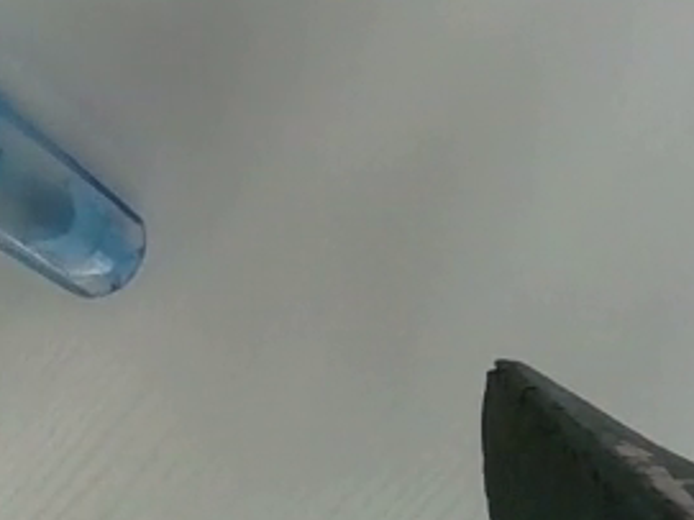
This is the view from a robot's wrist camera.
In this picture, how far from the camera is the spot at pixel (685, 162), in cm? Answer: about 27.3 cm
In this picture, how far from the camera is the spot at pixel (592, 503), in cm? Answer: about 11.0 cm
In this picture, how far from the camera is the spot at pixel (226, 198), in cm? Answer: about 23.1 cm
In this picture, how far from the camera is the spot at pixel (444, 431), in cm? Answer: about 26.2 cm
In this picture, how far from the camera is the spot at pixel (72, 162), in cm? Answer: about 21.1 cm
In this picture, how far from the camera is the spot at pixel (65, 434), in cm? Answer: about 22.7 cm
How far into the scene is the spot at pixel (144, 160), counting from the camera, in cm? Answer: about 22.3 cm
The spot at pixel (444, 431) and the spot at pixel (592, 503): distance, in cm? Answer: about 15.3 cm
